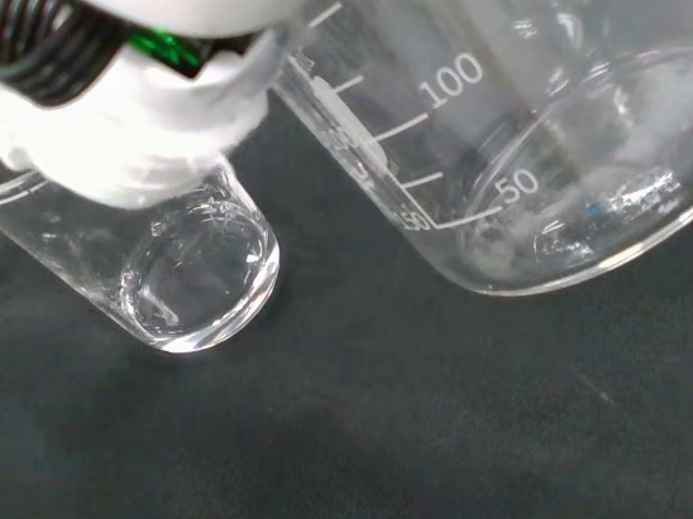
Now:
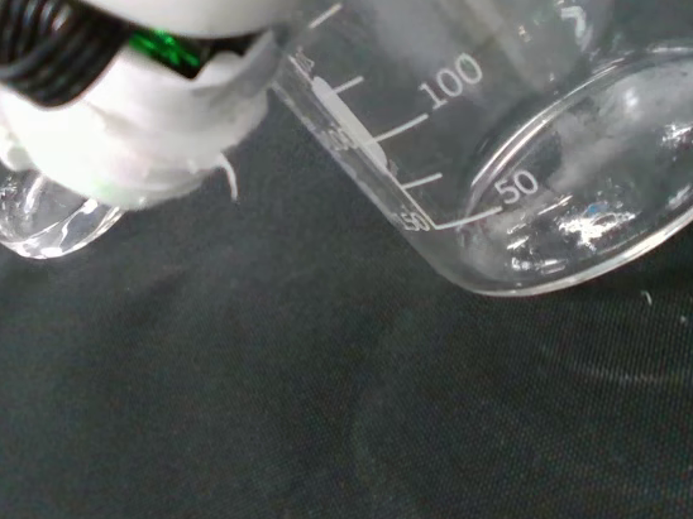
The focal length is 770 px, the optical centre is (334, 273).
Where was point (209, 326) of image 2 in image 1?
[355, 467]
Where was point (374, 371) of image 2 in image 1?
out of view
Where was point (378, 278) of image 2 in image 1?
[514, 462]
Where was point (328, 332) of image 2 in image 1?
[472, 502]
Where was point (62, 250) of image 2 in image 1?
[189, 349]
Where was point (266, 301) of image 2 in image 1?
[409, 457]
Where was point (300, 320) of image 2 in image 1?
[444, 483]
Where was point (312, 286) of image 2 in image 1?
[453, 453]
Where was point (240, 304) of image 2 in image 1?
[384, 454]
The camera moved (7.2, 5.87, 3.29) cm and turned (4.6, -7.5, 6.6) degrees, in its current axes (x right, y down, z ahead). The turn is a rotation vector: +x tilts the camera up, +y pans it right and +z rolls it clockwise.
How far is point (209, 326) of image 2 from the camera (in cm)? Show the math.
In image 1: (355, 467)
Lens distortion: small
Without the rotation = (355, 467) rotated by (-4.6, 7.5, -6.6) degrees = (485, 528)
Parallax in x = 485 - 209 = 276 px
Pixels from centre = 485 - 334 = 151 px
Depth = (focal length · move right - pixels from centre · move ahead) / parallax = (770 · 7.2 - 151 · 3.29) / 276 = (5544 - 496.79) / 276 = 5047.21 / 276 = 18.3 cm
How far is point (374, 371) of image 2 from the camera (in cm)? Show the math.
In image 1: out of view, so can't triangulate
Depth ≈ 14.9 cm
